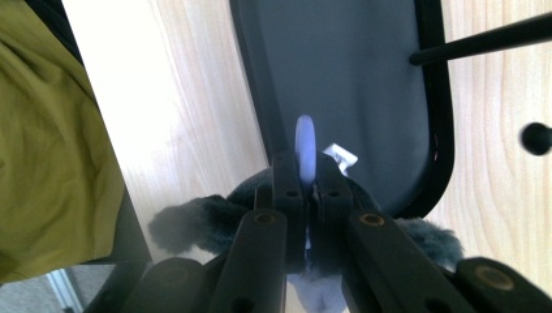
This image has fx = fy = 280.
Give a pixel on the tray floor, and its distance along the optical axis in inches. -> (x=352, y=84), 9.9 inches
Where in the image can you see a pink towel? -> Not found
